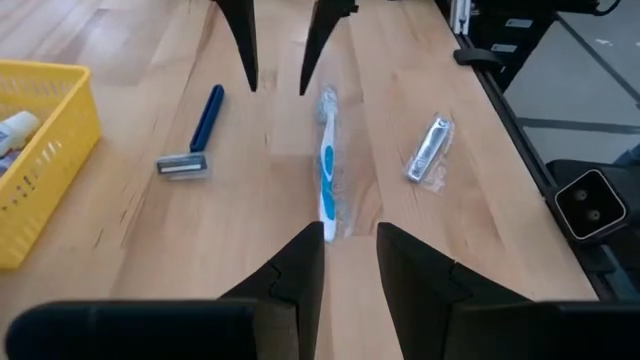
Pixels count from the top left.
**Question:** Versus the small silver tube near x=430, y=149, is the dark blue razor near x=198, y=132 further right or further left in the image?
A. right B. left
**Answer:** B.

**Question:** i'm wondering: would 40 cm forward leave the fingertips short of the dark blue razor near x=198, y=132?
A. No B. Yes
**Answer:** A.

